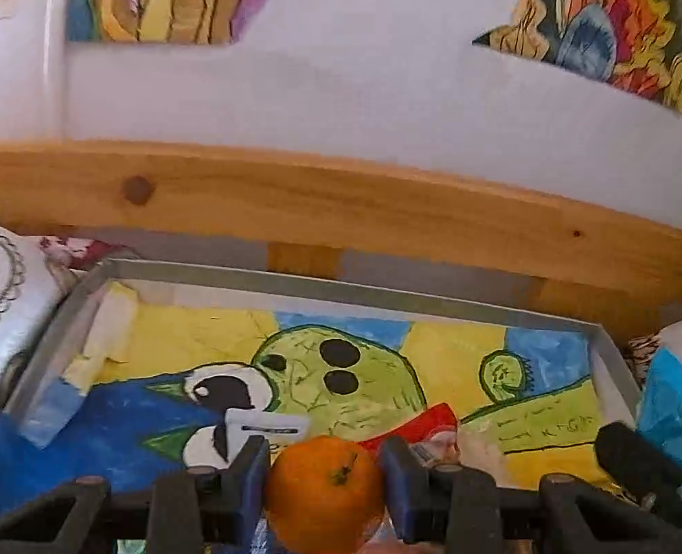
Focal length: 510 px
- The grey tray at x=60, y=332 — depth? Report lengths in inches.
- Its depth is about 10.2 inches.
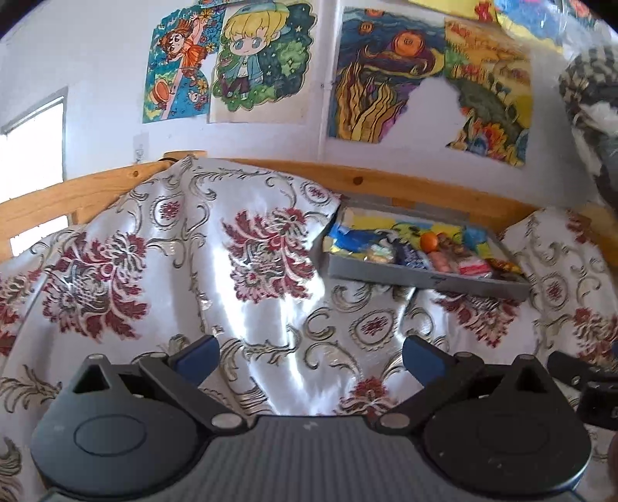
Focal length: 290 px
- The satin cloth at x=270, y=332 — depth? Report lengths in inches.
- Its depth is about 13.5 inches.
